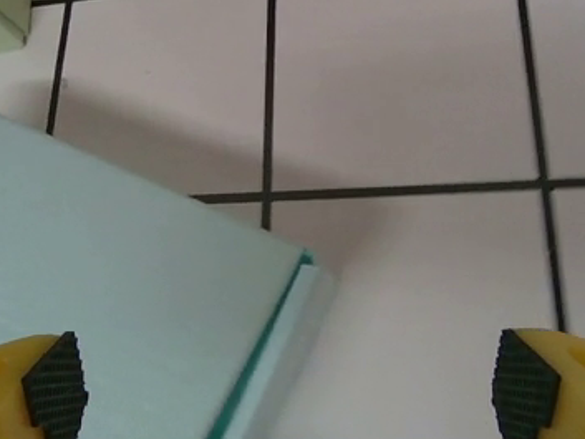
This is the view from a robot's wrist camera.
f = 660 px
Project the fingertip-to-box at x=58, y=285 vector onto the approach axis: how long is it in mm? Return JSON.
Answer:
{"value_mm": 96}
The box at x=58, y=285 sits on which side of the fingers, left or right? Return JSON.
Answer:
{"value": "left"}
